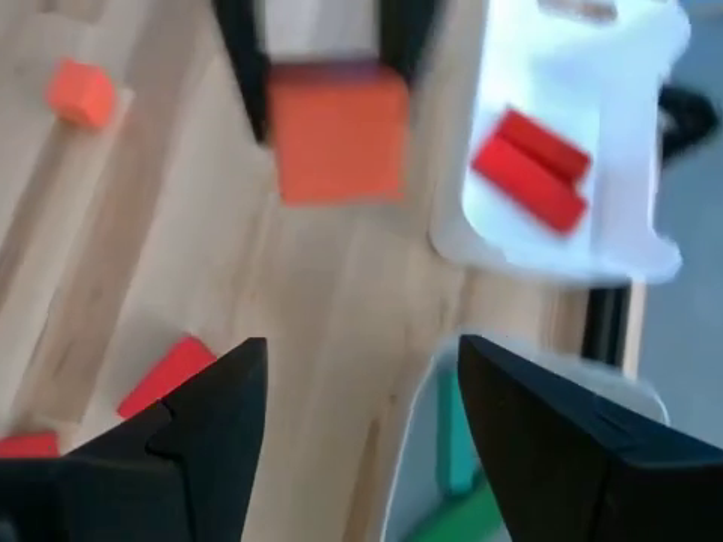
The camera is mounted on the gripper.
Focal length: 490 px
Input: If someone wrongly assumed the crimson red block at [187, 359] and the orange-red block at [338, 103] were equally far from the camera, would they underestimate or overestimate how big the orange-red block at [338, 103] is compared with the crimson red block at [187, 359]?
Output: Overestimate
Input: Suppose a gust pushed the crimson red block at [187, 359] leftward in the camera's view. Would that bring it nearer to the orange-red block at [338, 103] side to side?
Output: No
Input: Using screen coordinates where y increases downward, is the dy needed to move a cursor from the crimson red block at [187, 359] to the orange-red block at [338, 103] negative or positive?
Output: Negative
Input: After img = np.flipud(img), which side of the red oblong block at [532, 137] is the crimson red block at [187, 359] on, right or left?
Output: Left
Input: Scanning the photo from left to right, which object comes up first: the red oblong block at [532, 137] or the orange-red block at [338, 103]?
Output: The orange-red block
